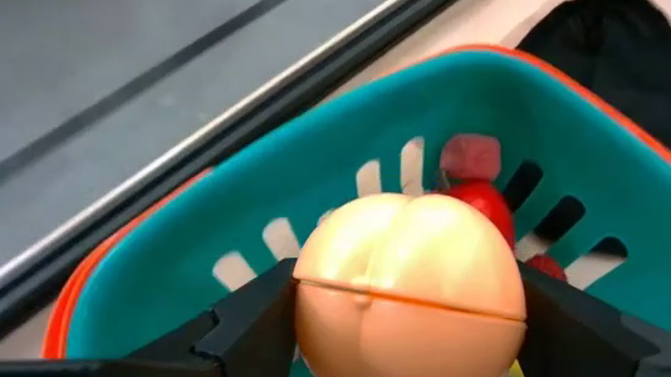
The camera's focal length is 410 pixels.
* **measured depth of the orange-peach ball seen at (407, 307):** 3 inches
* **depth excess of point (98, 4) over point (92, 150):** 14 inches
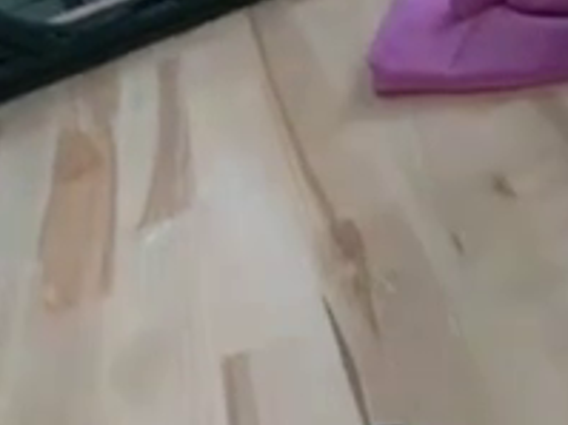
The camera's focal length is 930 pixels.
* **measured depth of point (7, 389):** 15 inches
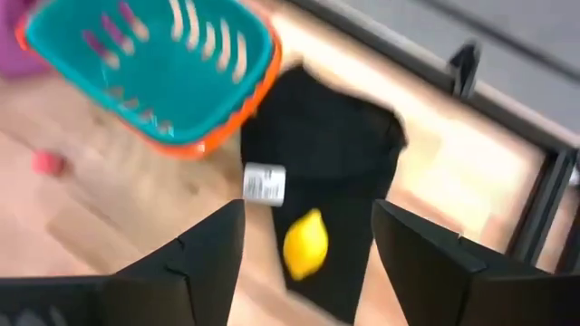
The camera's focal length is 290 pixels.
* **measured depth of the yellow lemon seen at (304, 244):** 12 inches
